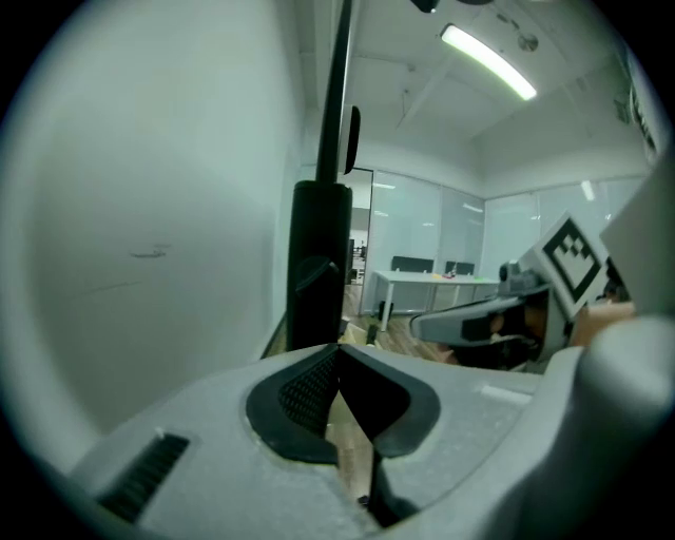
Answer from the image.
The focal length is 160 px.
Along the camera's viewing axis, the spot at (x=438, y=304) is 2.7m out.
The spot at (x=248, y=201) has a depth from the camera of 0.9m.
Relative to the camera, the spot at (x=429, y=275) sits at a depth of 2.5m.
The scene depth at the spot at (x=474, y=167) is 2.4m.
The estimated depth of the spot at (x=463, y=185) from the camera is 2.4m.
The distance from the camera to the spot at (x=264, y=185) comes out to 1.0m.
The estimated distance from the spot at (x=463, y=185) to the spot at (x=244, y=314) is 4.0m.
